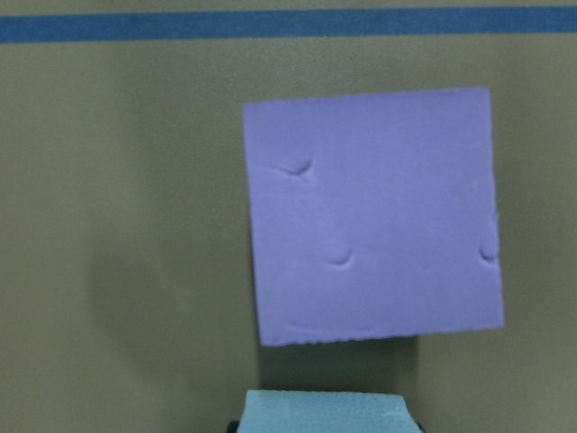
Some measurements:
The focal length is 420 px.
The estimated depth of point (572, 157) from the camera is 16.3 cm.
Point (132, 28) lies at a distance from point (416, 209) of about 12.8 cm.
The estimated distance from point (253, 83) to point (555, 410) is 17.9 cm.
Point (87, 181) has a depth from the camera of 16.1 cm.
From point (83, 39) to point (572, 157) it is 19.5 cm.
